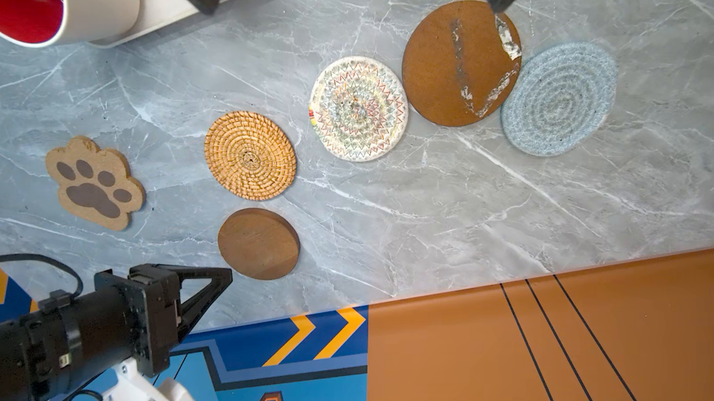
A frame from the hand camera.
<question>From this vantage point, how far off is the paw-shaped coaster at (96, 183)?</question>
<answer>37.6 cm</answer>
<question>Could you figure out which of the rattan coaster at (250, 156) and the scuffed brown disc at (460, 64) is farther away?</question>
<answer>The rattan coaster</answer>
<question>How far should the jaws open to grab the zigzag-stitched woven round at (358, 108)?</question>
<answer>10.2 cm</answer>
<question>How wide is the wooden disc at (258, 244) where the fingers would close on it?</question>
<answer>10.9 cm</answer>
